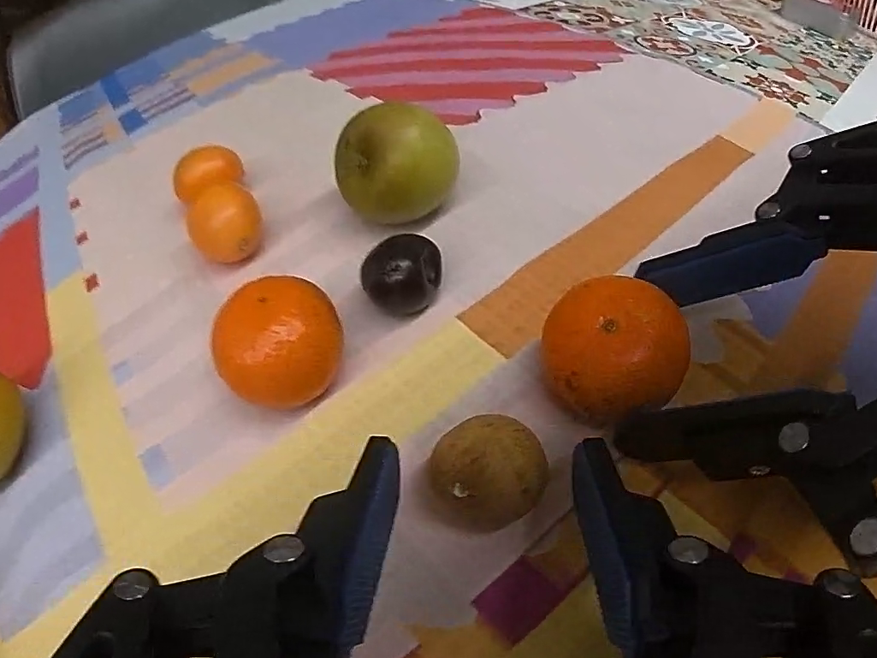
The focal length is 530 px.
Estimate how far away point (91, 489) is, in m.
0.128
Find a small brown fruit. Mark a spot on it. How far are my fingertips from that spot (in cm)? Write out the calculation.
Where the fingertips would meet: at (484, 455), depth ≈ 13.1 cm
Small brown fruit: at (488, 468), depth ≈ 11.4 cm
Forward = object depth − fingertip depth = 11.4 − 13.1 = -1.7 cm
Right of the fingertips ≈ 0.1 cm
Down from the fingertips ≈ -0.1 cm
Straight-line distance = √(forward² + right² + down²) = √((-1.7)² + 0.1² + (-0.1)²) = 1.7 cm
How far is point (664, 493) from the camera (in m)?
0.131
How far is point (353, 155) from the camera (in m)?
0.182
